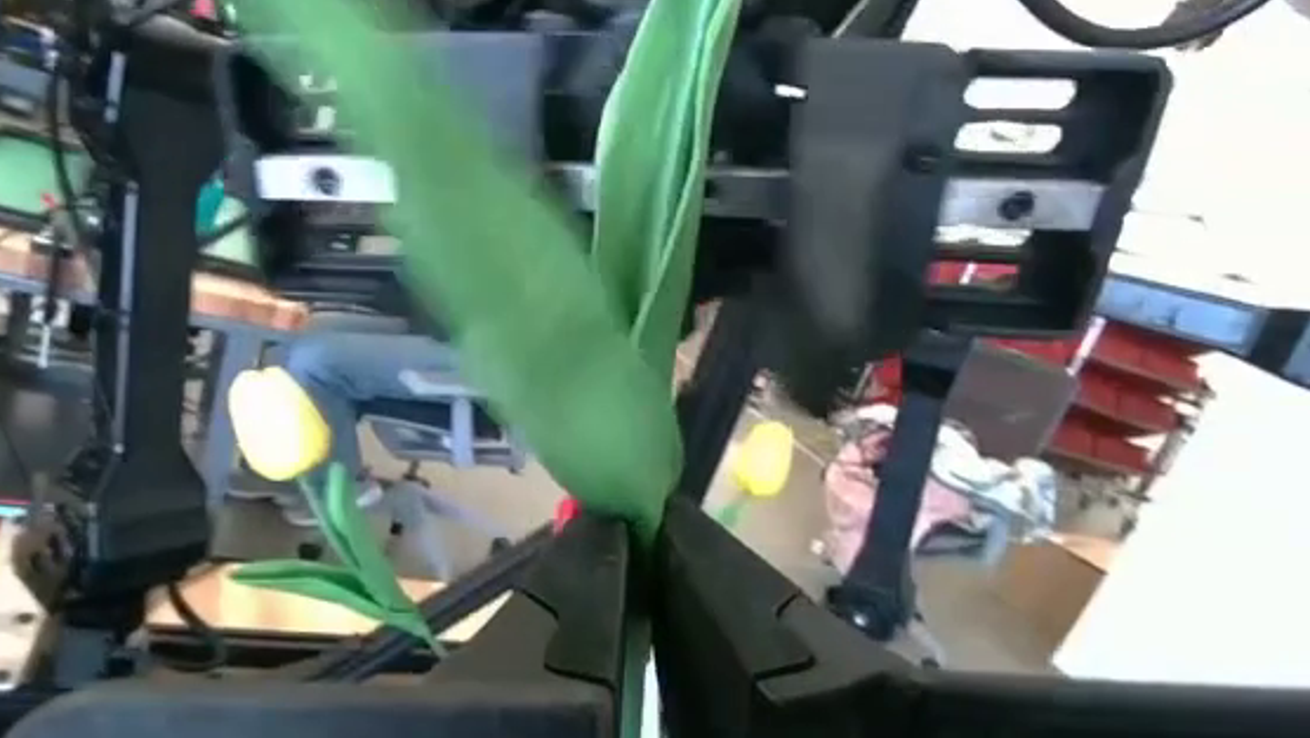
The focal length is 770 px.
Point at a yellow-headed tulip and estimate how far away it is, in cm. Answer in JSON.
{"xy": [283, 432], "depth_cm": 30.6}
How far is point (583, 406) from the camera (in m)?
0.10
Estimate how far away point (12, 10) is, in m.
2.60
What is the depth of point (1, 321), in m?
2.12
